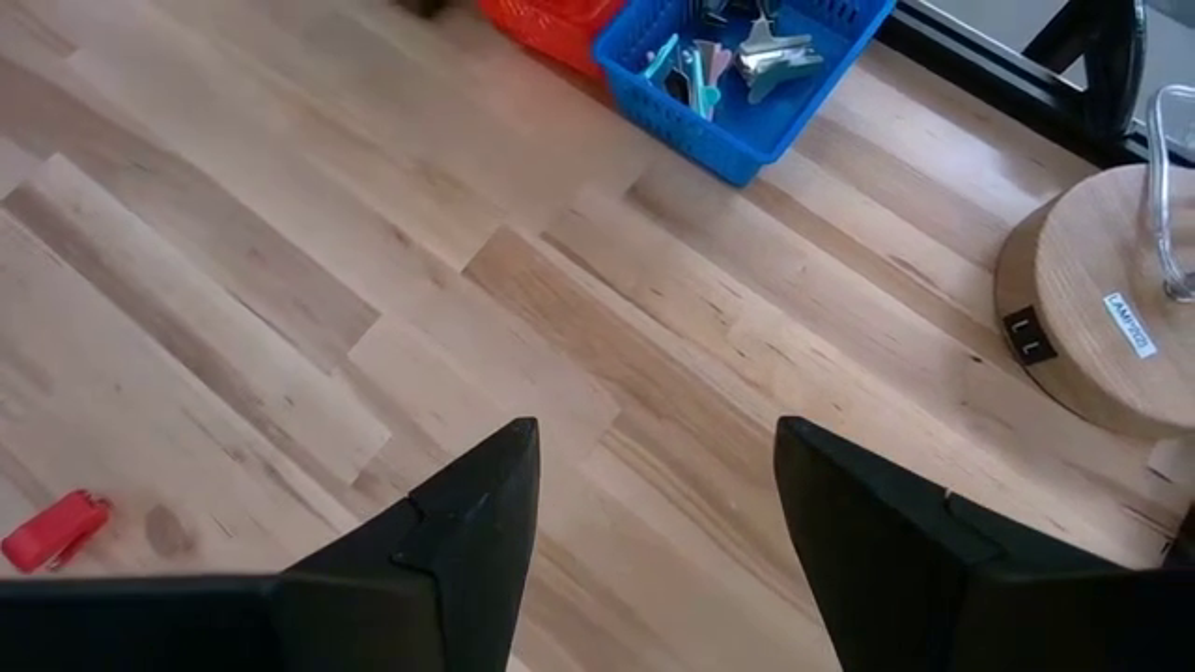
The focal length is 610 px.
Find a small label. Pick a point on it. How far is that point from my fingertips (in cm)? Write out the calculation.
Where the fingertips would meet: at (667, 439), depth ≈ 10.9 cm
Small label: at (1134, 322), depth ≈ 29.2 cm
Forward = object depth - fingertip depth = 29.2 - 10.9 = 18.3 cm
Right of the fingertips ≈ 24.6 cm
Down from the fingertips ≈ -2.5 cm
Total distance = √(forward² + right² + down²) = √(18.3² + 24.6² + (-2.5)²) = 30.8 cm
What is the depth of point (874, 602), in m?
0.075
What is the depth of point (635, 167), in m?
0.355
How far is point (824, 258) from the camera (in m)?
0.339
